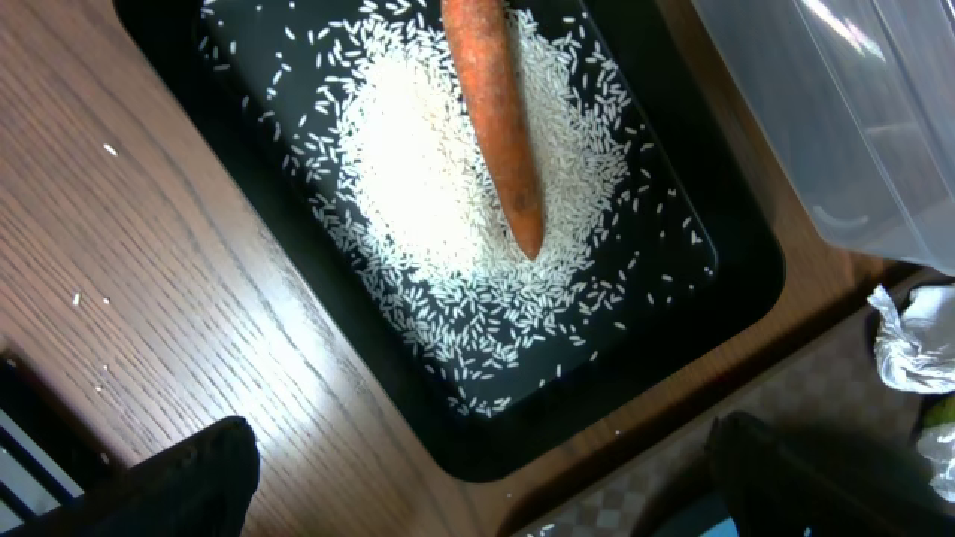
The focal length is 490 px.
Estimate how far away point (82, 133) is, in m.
0.228
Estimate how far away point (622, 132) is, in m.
0.243
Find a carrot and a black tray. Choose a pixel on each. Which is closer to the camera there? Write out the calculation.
Carrot: pixel (475, 24), depth ≈ 20.4 cm
Black tray: pixel (479, 446), depth ≈ 25.2 cm
Compare the depths: 20.4 < 25.2
Answer: carrot
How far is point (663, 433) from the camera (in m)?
0.275
